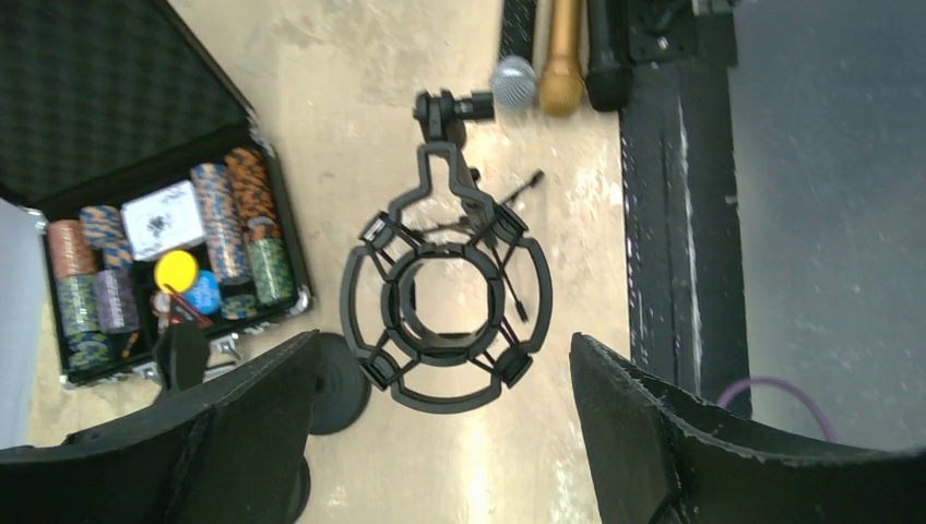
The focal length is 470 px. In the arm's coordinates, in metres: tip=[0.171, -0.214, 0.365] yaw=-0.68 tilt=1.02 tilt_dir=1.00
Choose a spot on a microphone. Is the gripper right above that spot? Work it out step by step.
Microphone: pixel (608, 79)
Spot straight below the gripper: (471, 343)
Offset right in the image ≈ 0.100 m
Offset up in the image ≈ 0.266 m
Image right, in the arm's axes = (cos(yaw), sin(yaw)) = (cos(-0.68), sin(-0.68)) = (0.778, -0.629)
Image up, in the arm's axes = (-sin(yaw), cos(yaw)) = (0.629, 0.778)
Move = offset right * image right + offset up * image up = 0.100 * (0.778, -0.629) + 0.266 * (0.629, 0.778) = (0.245, 0.144) m
Target = tip + move = (0.171, -0.214) + (0.245, 0.144) = (0.416, -0.070) m
Distance to move = sqrt(0.245^2 + 0.144^2) = 0.284 m
Lined up (within 0.02 m)? 0.284 >= 0.02, so no
